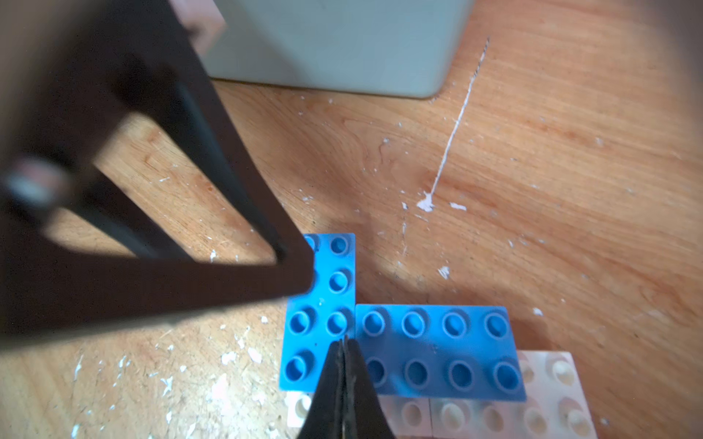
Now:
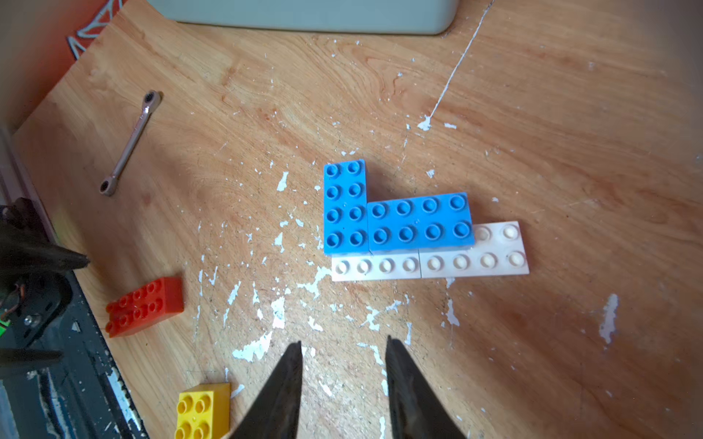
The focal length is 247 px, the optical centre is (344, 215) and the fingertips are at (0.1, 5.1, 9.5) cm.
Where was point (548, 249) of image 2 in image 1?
[629, 391]
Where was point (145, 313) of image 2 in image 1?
out of view
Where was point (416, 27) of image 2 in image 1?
[404, 89]
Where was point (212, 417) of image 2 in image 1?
out of view
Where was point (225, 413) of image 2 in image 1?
out of view
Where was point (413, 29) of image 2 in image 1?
[400, 90]
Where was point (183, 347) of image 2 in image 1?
out of view
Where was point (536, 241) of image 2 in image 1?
[609, 378]
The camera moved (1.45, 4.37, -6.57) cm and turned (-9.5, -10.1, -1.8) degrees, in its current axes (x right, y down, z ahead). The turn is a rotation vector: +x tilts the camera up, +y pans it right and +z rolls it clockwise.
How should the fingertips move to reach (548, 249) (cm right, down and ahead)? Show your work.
Same point in image 1: (629, 391)
Lens distortion: small
Without the rotation = (629, 391) rotated by (9.5, 10.1, 1.8) degrees = (704, 380)
Parallax in x = 704 - 548 = 156 px
Pixels from centre = 704 - 344 = 360 px
Depth = (focal length * move right - pixels from centre * move ahead) / parallax = (247 * 1.45 - 360 * (-6.57)) / 156 = (358.15 - (-2365.2)) / 156 = 2723.35 / 156 = 17.5 cm
Right of the camera = (x - centre x) * depth / focal length = (548 - 344) * 17.5 / 247 = 14.5 cm
Down from the camera = (y - centre y) * depth / focal length = (249 - 215) * 17.5 / 247 = 2.4 cm
From the fingertips = (right, down, depth) - fingertips = (14.5, 2.4, 17.5) - (0.1, 5.1, 9.5) = (14.4, -2.7, 8.0) cm
Between the fingers? no
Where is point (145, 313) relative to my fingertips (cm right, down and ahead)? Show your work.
Same point in image 1: out of view, so can't triangulate
Estimated depth: about 22.2 cm
Right of the camera: about -18.0 cm
Down from the camera: about 8.3 cm
From the fingertips = (right, down, depth) - fingertips = (-18.0, 8.3, 22.2) - (0.1, 5.1, 9.5) = (-18.1, 3.2, 12.7) cm
Between the fingers? no
